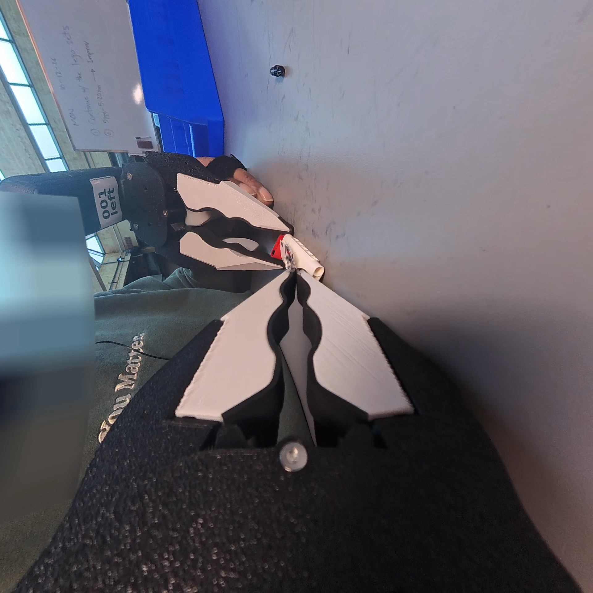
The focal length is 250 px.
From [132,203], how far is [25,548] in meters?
0.274

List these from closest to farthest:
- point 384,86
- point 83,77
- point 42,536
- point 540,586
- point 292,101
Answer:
point 540,586
point 384,86
point 292,101
point 42,536
point 83,77

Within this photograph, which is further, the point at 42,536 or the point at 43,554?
the point at 42,536

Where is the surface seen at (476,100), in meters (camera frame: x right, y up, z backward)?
(0.045, 0.049, -0.063)

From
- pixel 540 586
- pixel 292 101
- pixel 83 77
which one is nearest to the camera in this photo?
pixel 540 586

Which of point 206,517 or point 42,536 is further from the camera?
point 42,536

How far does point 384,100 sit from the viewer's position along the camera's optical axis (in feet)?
0.294

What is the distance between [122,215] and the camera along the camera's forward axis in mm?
234

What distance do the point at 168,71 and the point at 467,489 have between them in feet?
1.725

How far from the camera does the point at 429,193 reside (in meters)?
0.079

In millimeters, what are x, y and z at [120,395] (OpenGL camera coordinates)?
(-174, -98, -247)

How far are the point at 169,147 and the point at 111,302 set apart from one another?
405 mm

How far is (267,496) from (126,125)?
269.9cm

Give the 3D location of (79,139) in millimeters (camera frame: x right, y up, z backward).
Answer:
(-1651, 1194, -1896)

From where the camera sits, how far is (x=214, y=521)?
0.141ft

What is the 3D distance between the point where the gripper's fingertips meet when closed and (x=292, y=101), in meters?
0.109

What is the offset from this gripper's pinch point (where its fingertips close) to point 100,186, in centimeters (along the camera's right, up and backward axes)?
(-15.6, 7.4, -4.6)

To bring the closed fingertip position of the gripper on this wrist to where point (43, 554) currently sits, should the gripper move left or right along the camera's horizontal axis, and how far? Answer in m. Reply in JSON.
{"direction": "left", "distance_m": 0.044}

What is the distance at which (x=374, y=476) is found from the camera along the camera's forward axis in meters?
0.049

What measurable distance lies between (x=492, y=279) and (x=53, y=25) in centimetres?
280.0

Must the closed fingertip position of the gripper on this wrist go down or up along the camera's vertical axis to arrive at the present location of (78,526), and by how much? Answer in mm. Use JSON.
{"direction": "down", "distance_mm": 56}

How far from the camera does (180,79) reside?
0.364 m

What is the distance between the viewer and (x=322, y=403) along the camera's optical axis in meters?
0.071

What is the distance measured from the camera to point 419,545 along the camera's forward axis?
4.1cm

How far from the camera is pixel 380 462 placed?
0.051m

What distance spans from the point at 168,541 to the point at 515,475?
0.087 metres

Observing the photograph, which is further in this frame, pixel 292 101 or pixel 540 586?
pixel 292 101
